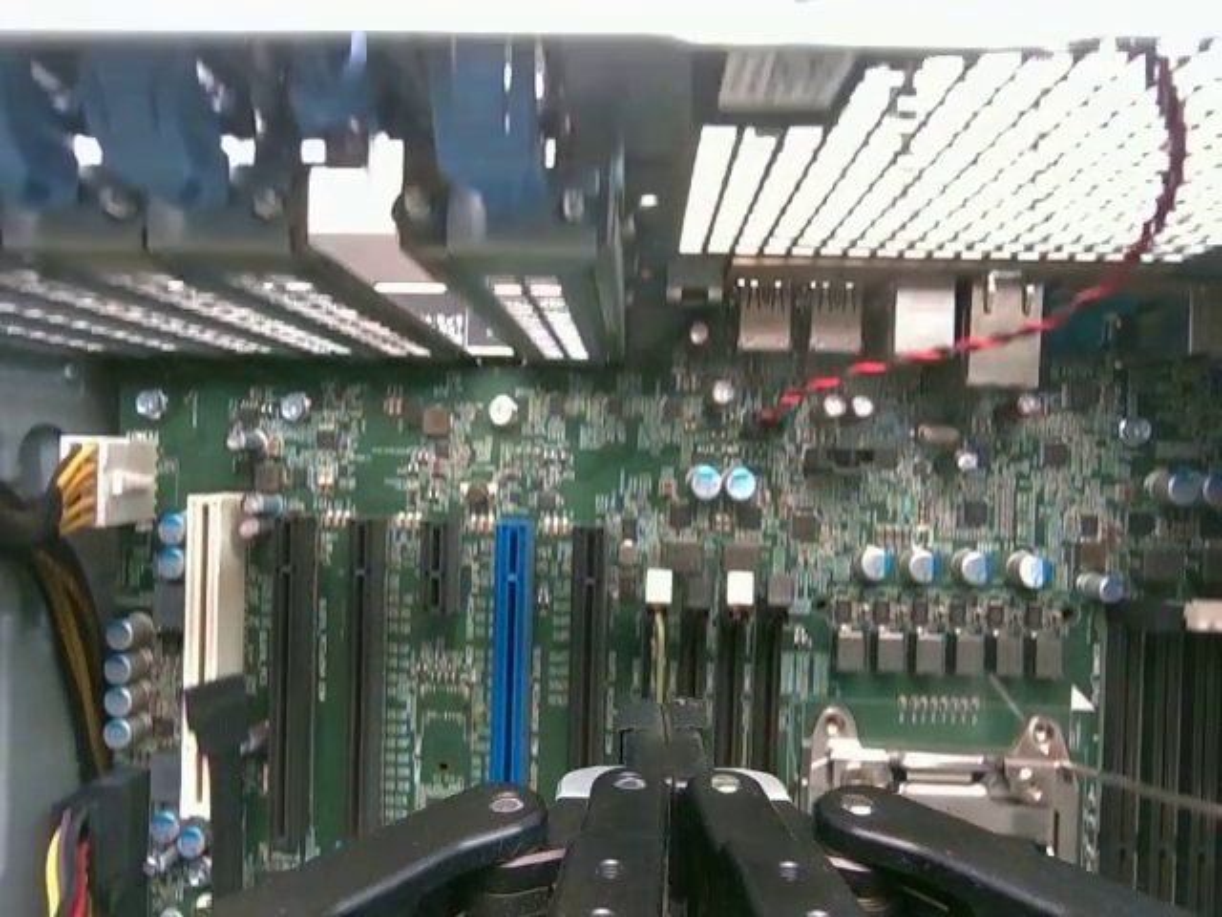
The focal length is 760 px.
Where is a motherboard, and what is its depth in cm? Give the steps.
Pixel: (489, 554)
Edge pixels: (127, 604), (1198, 590)
Apparent size = √((1198 - 127)² + (604 - 590)²) = 1071 px
Physical size ≈ 29.5 cm
Depth = focal length · physical size / apparent size = 760 · 29.5 / 1071 = 20.9 cm
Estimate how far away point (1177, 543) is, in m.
0.201
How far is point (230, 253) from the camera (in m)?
0.102
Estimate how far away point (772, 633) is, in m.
0.202
